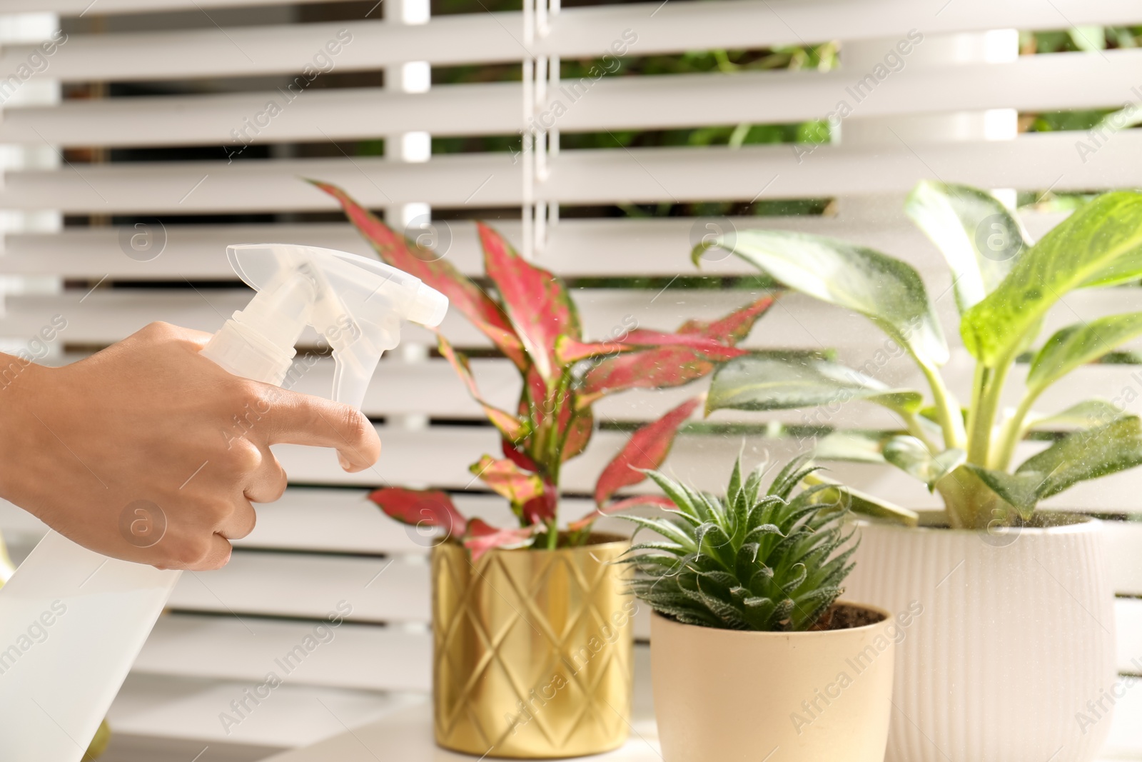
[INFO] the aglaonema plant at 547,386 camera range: 79 centimetres
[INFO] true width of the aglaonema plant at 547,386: 21 centimetres
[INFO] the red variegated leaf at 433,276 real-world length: 15 centimetres
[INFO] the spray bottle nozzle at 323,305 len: 10 centimetres
